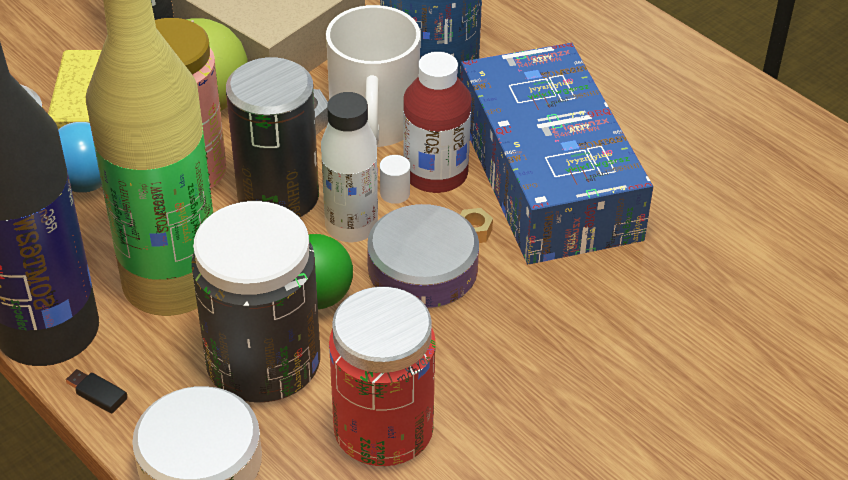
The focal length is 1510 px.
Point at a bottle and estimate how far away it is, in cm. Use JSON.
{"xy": [437, 125], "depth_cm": 118.1}
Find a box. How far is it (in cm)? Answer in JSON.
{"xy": [555, 154], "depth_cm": 117.7}
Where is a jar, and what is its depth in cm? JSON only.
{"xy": [382, 376], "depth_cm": 97.1}
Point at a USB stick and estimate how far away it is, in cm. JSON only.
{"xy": [97, 390], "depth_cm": 107.7}
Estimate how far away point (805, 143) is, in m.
1.280
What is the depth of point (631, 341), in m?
1.125
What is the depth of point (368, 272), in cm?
116.3
